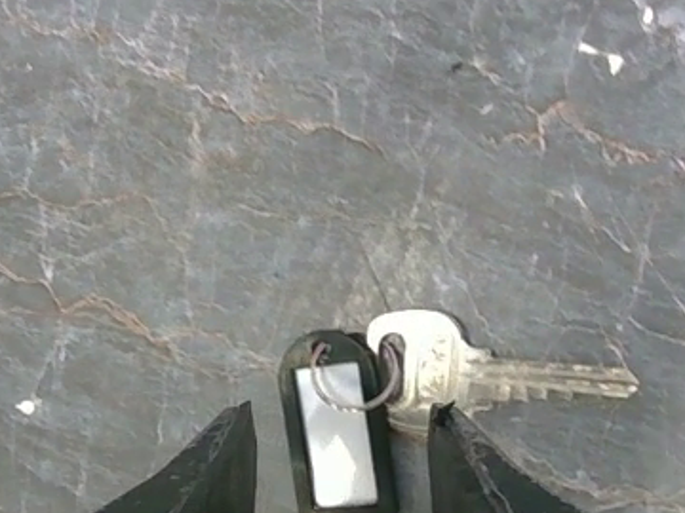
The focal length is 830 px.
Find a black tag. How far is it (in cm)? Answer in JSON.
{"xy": [339, 443], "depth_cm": 16.7}
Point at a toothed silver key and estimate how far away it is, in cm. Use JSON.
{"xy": [457, 375], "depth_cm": 16.6}
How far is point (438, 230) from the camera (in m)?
0.167
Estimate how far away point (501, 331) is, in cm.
16.4
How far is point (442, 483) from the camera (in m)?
0.126
